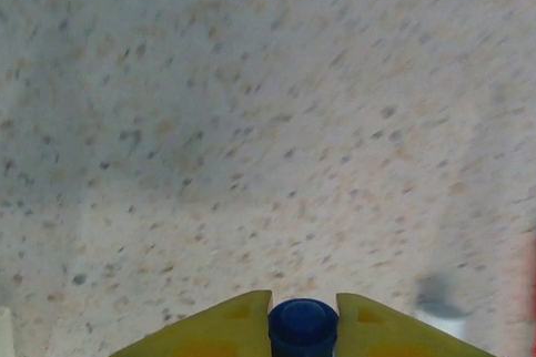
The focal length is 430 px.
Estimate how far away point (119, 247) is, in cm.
12.6
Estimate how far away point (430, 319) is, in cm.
15.0
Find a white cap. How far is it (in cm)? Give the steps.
Position in the image: (438, 315)
Opposite edges: (419, 305), (466, 327)
Apparent size = √((466 − 419)² + (327 − 305)²) = 52 px
Real size ≈ 1.7 cm
Distance from the camera = focal length × real size / apparent size = 430 × 1.7 / 52 = 14.1 cm
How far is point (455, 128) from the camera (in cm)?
15.9
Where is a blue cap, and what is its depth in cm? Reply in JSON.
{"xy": [301, 322], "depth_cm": 8.4}
